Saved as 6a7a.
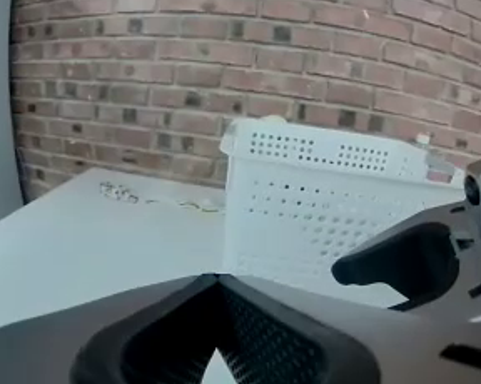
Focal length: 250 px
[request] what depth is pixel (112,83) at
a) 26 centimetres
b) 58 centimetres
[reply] b)
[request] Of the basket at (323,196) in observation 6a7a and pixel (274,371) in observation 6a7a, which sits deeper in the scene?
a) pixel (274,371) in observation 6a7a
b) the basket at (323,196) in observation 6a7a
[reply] b)
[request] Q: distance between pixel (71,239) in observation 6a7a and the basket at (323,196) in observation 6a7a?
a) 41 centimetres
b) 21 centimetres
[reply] a)
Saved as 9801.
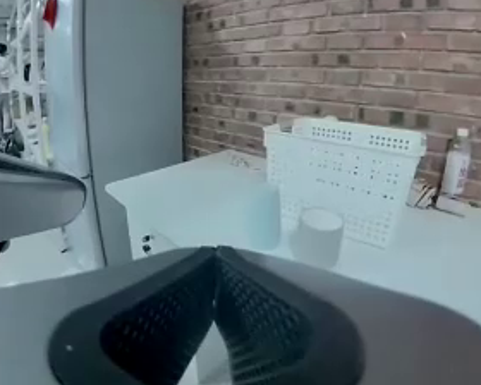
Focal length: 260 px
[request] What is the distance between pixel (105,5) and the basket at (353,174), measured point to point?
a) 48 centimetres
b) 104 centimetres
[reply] b)
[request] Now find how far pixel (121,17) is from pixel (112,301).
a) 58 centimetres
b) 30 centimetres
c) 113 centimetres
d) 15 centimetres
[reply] c)
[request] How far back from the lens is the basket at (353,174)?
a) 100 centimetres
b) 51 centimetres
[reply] b)
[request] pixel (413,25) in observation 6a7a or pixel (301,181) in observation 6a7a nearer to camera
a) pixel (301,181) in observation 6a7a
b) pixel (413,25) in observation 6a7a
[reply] a)
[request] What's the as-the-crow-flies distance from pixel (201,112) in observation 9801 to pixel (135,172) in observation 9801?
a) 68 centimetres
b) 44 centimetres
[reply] b)
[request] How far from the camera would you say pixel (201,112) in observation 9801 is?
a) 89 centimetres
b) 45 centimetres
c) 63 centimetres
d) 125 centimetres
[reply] d)
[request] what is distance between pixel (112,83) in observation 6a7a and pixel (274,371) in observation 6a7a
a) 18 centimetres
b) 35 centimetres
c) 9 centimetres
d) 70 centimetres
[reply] d)
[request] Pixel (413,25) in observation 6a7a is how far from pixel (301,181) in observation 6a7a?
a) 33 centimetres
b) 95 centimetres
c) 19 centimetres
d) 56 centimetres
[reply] d)
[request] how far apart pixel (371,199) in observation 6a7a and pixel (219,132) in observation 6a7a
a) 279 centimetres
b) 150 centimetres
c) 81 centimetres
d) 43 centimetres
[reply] d)
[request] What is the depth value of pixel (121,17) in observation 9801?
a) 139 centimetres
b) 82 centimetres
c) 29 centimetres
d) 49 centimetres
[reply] b)
